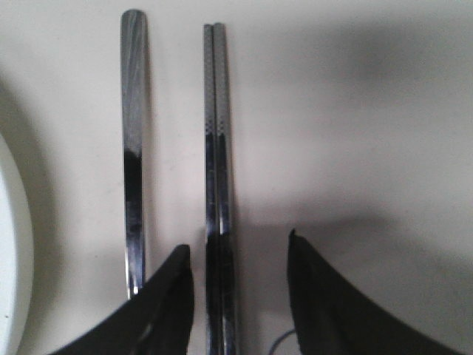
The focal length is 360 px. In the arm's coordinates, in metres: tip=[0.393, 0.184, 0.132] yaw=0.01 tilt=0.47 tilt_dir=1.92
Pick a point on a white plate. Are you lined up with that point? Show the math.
White plate: pixel (15, 222)
Spot straight below the gripper: (249, 261)
Gap right in the picture ≈ -0.078 m
Gap up in the picture ≈ 0.016 m
Picture right, in the arm's axes = (cos(yaw), sin(yaw)) = (cos(0.01), sin(0.01)) = (1.000, 0.010)
Picture up, in the arm's axes = (-sin(yaw), cos(yaw)) = (-0.010, 1.000)
Move = gap right × picture right + gap up × picture up = -0.078 × (1.000, 0.010) + 0.016 × (-0.010, 1.000) = (-0.078, 0.015) m
Goal = tip + move = (0.393, 0.184) + (-0.078, 0.015) = (0.315, 0.199) m
Distance to move = √((-0.078)² + 0.015²) = 0.079 m
Lined up (within 0.02 m)? 0.079 ≥ 0.02, so no
